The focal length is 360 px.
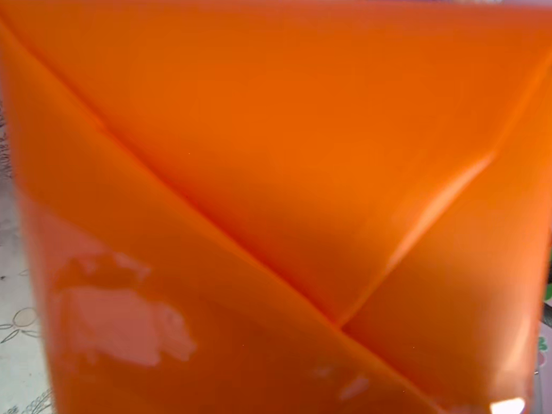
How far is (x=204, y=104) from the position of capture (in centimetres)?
4.6

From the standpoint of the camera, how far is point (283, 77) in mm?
45

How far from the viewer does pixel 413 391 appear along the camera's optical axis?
0.053 meters

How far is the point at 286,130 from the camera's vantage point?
0.046 meters

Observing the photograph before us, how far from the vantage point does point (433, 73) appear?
1.72 inches

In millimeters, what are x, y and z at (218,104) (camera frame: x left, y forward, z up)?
(7, 46, 12)

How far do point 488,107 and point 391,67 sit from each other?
0.044 feet

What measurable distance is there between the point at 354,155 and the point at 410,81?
11 mm

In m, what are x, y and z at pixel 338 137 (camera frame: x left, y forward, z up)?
(-0.008, 0.046, 0.008)

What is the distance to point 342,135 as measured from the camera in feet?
0.149

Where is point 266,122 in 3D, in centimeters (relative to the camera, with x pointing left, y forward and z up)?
(0.1, 4.6, 1.0)

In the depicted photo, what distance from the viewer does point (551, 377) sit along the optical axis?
65.7 centimetres

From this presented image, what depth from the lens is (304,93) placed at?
0.045m

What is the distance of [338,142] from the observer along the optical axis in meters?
0.046
